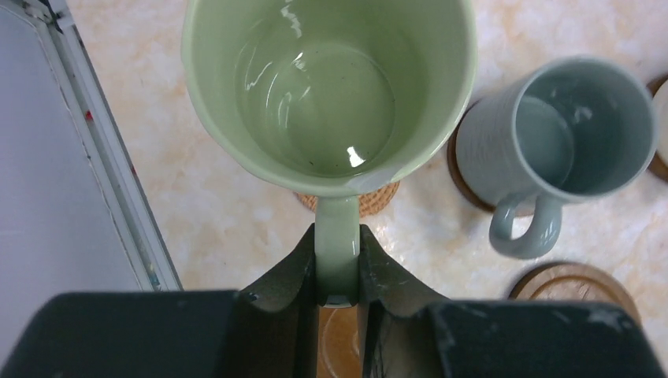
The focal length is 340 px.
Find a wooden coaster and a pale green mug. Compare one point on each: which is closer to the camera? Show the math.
Wooden coaster: at (569, 281), depth ≈ 28.1 cm
Pale green mug: at (330, 80), depth ≈ 16.5 cm
Comparison: 16.5 < 28.1
Answer: pale green mug
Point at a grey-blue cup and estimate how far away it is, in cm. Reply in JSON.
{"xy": [558, 135], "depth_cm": 28.5}
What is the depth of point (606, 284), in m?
0.279
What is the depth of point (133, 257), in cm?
32.6
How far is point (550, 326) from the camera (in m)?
0.032
